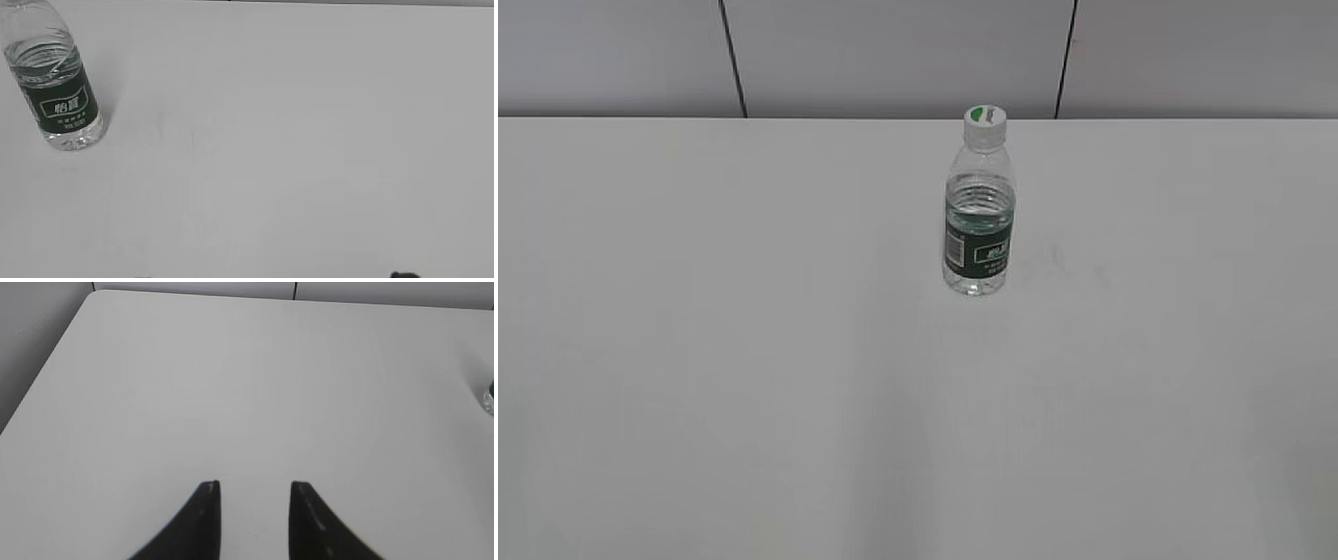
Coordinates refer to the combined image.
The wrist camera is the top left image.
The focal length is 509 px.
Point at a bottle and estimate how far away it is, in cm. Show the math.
Pixel: (55, 85)
Edges: (11, 74), (76, 46)
Span in pixels = sqrt((76 - 11)^2 + (74 - 46)^2) = 71 px
True span ≈ 5.7 cm
Distance from the camera = focal length * true span / span in pixels = 509 * 5.7 / 71 = 40.9 cm
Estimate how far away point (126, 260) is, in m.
0.417
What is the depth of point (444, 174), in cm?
47.9
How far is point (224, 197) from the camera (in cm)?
46.2
